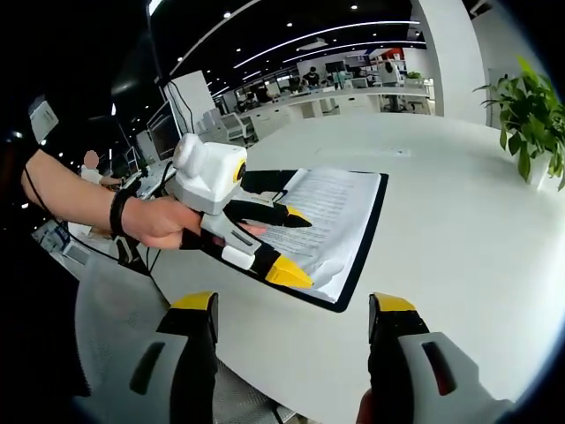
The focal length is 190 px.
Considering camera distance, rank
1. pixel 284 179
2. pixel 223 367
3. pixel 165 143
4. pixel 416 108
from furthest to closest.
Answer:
pixel 416 108
pixel 165 143
pixel 284 179
pixel 223 367

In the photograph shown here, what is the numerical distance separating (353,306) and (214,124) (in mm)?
4002

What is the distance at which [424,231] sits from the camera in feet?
0.773

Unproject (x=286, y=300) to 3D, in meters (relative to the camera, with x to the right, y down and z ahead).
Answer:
(-0.005, 0.112, 0.229)

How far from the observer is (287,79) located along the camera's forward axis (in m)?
4.622

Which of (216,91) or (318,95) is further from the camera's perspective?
(216,91)

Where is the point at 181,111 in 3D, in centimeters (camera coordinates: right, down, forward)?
(-250.8, -240.8, 327.2)

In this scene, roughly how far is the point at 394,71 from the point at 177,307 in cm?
491.7

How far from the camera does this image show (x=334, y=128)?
77.1 cm

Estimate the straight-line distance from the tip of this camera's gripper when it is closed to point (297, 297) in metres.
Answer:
0.112

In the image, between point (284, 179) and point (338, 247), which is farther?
point (284, 179)

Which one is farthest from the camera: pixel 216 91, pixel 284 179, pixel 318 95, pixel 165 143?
pixel 216 91

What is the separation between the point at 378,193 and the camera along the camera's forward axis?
33.5cm

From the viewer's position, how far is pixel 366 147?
514 millimetres

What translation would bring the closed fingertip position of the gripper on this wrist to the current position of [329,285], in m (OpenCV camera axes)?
(0.045, 0.024, 0.090)

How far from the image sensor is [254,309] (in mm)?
230

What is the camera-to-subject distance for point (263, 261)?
17.7 cm

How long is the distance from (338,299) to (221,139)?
393.4 centimetres

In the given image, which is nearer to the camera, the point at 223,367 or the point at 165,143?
the point at 223,367

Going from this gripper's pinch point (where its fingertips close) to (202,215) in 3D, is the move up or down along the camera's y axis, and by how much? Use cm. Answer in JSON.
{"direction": "up", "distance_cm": 6.2}

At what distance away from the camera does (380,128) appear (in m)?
0.635

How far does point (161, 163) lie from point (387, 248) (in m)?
1.018

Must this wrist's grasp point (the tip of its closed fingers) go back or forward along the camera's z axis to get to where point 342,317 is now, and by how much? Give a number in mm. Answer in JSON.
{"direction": "forward", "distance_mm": 64}

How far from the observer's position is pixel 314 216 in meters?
0.323

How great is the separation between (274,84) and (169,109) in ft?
18.105

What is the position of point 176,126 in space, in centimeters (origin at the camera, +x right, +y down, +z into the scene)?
(-41.3, -32.4, 52.7)

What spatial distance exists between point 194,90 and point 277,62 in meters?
2.686
